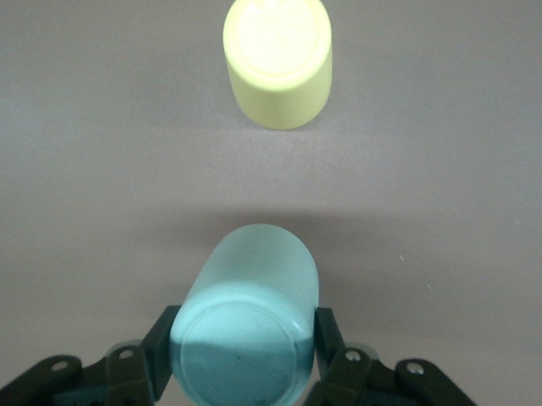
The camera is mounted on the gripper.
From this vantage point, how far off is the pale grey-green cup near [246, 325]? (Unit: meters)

0.121

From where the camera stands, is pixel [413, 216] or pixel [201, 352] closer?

pixel [201, 352]

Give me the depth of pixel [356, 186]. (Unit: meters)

0.249

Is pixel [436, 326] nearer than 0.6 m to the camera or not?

yes

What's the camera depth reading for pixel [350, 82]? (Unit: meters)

0.243

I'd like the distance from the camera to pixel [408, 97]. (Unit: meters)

0.241

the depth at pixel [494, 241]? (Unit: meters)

0.247

